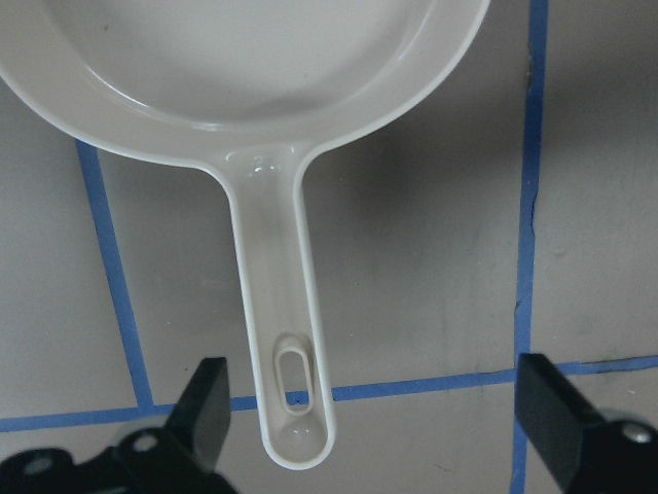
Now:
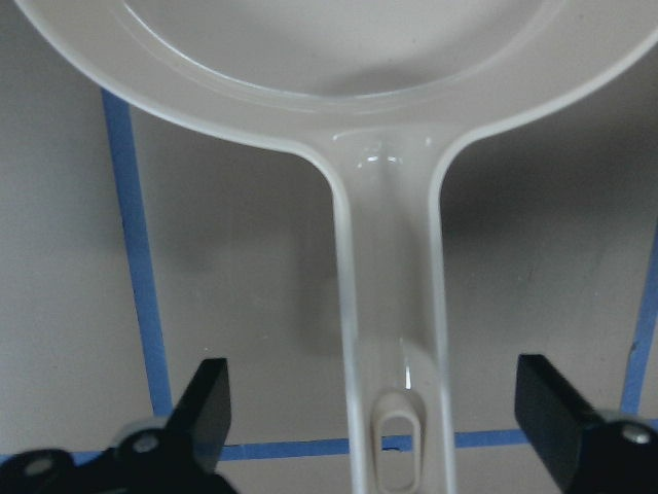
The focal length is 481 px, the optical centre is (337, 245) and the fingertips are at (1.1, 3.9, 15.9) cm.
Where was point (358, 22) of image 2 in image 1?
[261, 65]
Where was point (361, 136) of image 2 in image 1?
[246, 153]
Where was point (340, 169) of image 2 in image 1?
[232, 179]
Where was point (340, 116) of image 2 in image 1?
[236, 139]
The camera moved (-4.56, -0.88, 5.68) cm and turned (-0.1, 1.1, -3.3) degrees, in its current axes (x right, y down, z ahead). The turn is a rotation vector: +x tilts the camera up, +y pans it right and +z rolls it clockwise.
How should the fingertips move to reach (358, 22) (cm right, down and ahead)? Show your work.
Same point in image 1: (261, 65)
Lens distortion: small
With the camera's turn undone = (261, 65) rotated by (0.1, -1.1, 3.3) degrees = (262, 59)
Disparity in x = 262 - 358 = -96 px
Pixels from centre = 262 - 337 = -75 px
Depth = (focal length * move right - pixels from centre * move ahead) / disparity = (481 * (-4.56) - (-75) * 5.68) / (-96) = (-2193.36 - (-426)) / (-96) = -1767.36 / (-96) = 18.4 cm
Right of the camera = (x - centre x) * depth / focal length = (358 - 337) * 18.4 / 481 = 0.8 cm
Down from the camera = (y - centre y) * depth / focal length = (22 - 245) * 18.4 / 481 = -8.5 cm
Offset = (right, down, depth) - fingertips = (0.8, -8.5, 18.4) - (1.1, 3.9, 15.9) = (-0.3, -12.4, 2.5) cm
Is that point where the fingertips would close? no
